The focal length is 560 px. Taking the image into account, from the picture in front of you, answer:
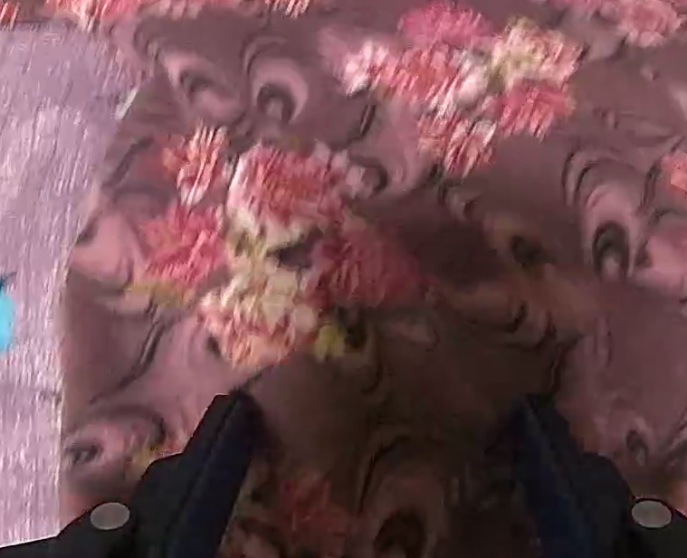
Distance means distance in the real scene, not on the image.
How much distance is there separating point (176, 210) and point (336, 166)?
4.1 cm

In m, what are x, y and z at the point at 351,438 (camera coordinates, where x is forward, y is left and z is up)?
(0.113, -0.001, -0.033)

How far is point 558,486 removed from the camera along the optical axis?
0.272 ft

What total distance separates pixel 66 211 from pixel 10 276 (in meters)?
0.024

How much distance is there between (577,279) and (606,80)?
0.225 ft

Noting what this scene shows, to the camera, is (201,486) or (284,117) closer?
(201,486)

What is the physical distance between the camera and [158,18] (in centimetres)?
15.9

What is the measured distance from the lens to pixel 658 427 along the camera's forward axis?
0.362 feet

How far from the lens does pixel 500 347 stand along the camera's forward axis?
0.391 feet

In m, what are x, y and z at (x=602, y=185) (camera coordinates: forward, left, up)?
(0.134, -0.067, 0.025)

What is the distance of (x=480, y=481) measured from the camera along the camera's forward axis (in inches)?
4.26

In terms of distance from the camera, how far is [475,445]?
4.38 inches

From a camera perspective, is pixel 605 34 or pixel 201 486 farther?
pixel 605 34

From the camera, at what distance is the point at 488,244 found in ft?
0.421

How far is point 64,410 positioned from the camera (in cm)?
11.6

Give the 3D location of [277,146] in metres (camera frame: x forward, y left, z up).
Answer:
(0.138, 0.017, 0.033)

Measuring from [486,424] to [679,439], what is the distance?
4.8 cm

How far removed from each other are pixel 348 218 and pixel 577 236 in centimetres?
5.7

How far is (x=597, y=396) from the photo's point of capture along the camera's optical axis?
0.374ft

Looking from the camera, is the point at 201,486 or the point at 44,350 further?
the point at 44,350

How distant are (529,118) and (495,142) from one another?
0.047 feet
